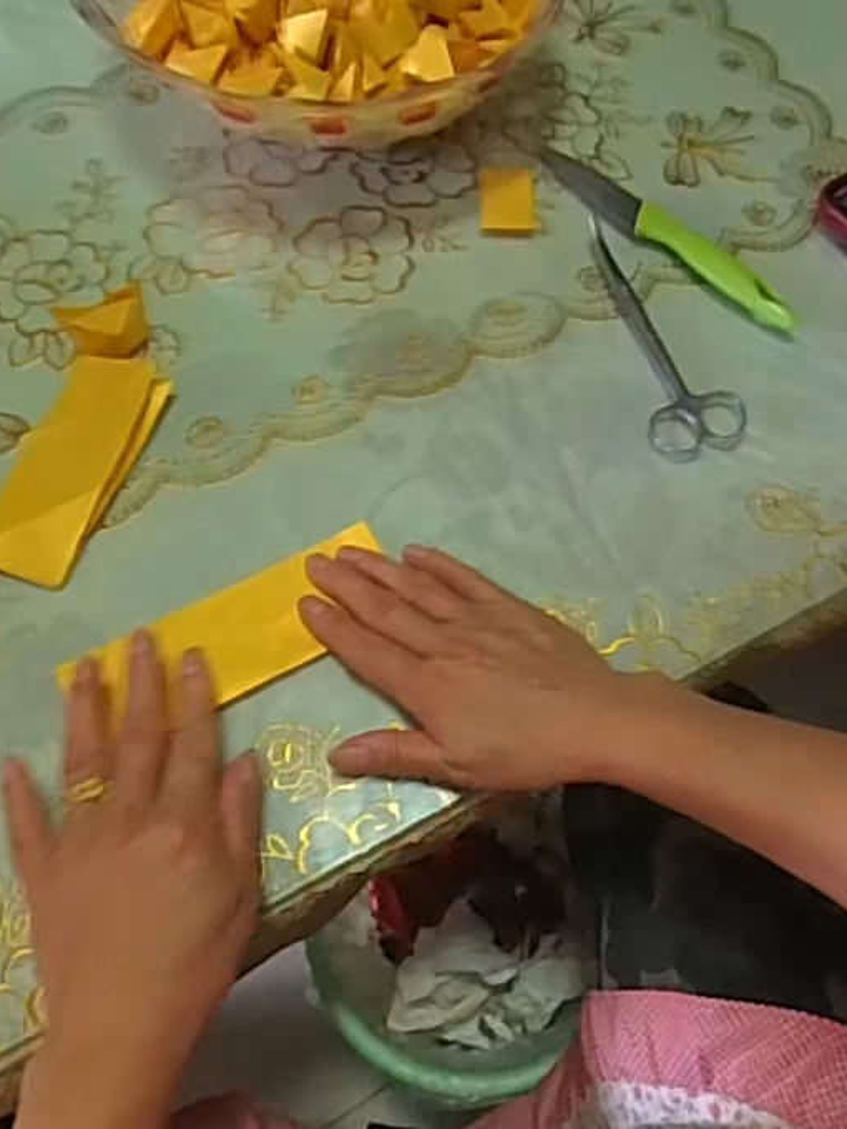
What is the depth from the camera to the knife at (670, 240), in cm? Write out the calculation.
Opposite edges: (534, 151), (793, 320)
Real span across the view ≈ 17.8 cm
Span in the image = √((793 - 534)² + (320 - 151)²) = 309 px
Focal length ≈ 980 px
Depth = focal length · real span / span in the image = 980 · 17.8 / 309 = 56.5 cm
